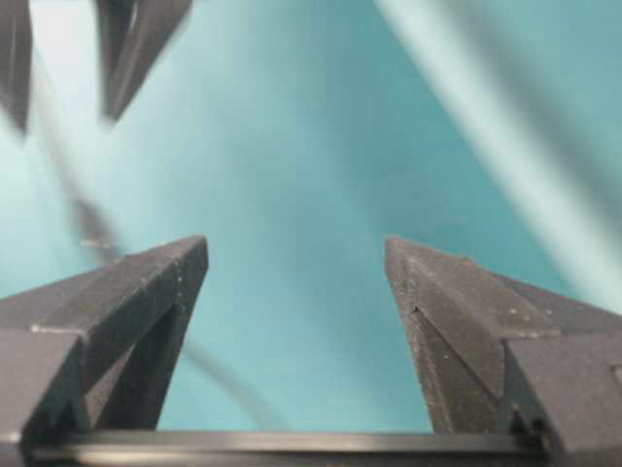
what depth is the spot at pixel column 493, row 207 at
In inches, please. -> 19.9
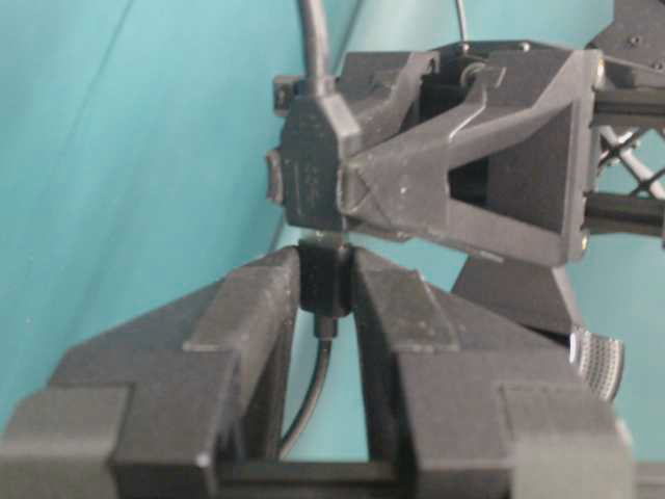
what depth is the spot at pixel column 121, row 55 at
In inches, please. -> 11.3
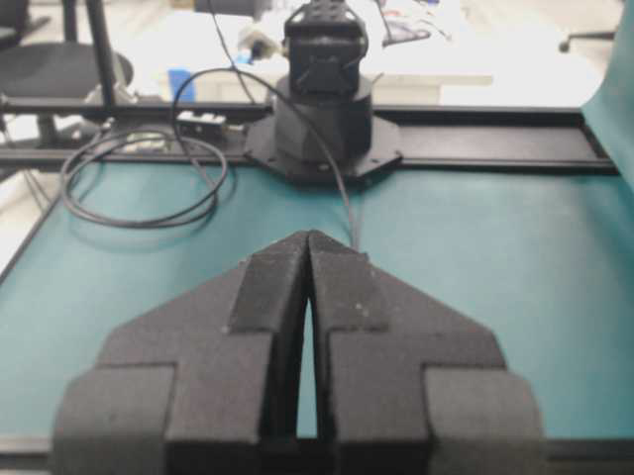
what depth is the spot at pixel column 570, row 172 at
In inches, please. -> 24.5
